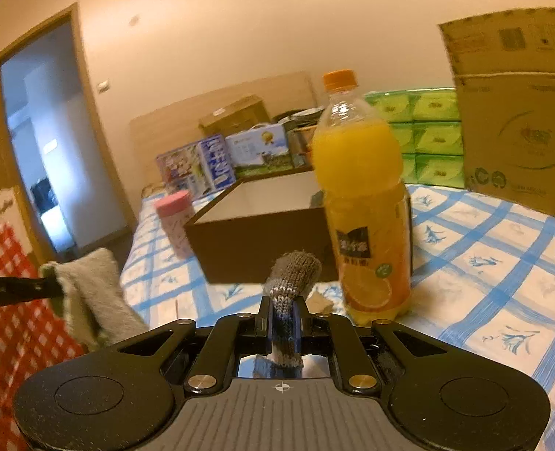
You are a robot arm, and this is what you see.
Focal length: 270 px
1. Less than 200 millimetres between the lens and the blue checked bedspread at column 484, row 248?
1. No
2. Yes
1
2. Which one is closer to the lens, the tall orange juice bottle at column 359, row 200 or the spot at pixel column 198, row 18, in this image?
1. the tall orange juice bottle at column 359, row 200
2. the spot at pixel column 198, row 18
1
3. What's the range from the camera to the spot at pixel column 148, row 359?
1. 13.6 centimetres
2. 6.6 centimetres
2
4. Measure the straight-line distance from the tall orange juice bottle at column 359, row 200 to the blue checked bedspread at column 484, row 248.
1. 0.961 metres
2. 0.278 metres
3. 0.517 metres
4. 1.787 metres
2
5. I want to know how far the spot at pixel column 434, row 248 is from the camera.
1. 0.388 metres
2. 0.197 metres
1
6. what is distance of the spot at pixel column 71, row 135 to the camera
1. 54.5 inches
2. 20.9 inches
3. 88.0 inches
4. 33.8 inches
3
